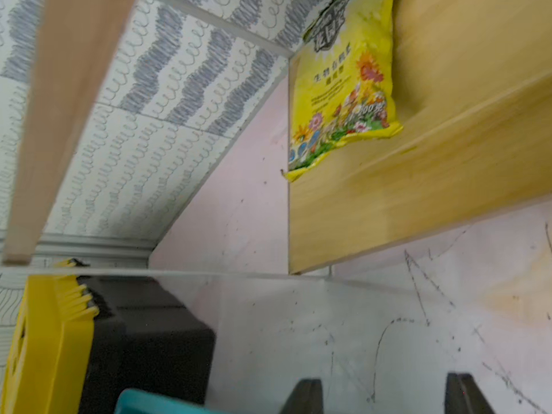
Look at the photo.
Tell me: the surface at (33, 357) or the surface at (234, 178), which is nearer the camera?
the surface at (33, 357)
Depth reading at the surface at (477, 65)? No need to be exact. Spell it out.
nineteen centimetres
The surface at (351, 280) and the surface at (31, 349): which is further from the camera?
the surface at (31, 349)
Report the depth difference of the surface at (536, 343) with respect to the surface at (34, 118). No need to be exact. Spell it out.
seven centimetres
